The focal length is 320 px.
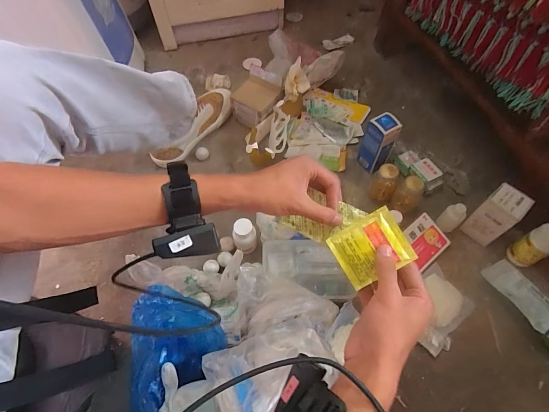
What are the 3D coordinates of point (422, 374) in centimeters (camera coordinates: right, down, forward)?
(25.3, 28.9, 54.2)

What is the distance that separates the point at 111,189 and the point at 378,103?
2.594 feet

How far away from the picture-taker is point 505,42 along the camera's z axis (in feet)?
1.818

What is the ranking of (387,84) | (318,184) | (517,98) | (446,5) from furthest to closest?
(387,84) → (446,5) → (517,98) → (318,184)

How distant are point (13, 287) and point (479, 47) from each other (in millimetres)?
859

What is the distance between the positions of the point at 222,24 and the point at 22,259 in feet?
2.847

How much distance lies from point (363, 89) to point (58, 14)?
2.408ft

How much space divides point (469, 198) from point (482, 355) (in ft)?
1.095

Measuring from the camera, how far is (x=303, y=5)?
1133 mm

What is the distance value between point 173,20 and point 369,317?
1.025m

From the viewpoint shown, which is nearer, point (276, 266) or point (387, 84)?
point (276, 266)

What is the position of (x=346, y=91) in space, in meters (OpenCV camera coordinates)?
(0.203, -0.321, 0.888)

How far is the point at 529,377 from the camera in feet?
1.751

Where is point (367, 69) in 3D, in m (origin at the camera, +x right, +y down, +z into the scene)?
(0.273, -0.399, 0.927)

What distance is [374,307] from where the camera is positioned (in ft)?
1.015

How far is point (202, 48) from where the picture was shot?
1000 millimetres

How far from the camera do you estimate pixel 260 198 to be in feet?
1.166

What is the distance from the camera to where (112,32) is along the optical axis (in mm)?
748

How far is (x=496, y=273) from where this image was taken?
0.604 m

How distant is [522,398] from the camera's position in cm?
52.0

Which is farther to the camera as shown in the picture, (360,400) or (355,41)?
(355,41)

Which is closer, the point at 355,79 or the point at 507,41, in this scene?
the point at 507,41

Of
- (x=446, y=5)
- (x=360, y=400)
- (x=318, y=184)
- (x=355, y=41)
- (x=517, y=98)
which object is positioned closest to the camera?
(x=360, y=400)
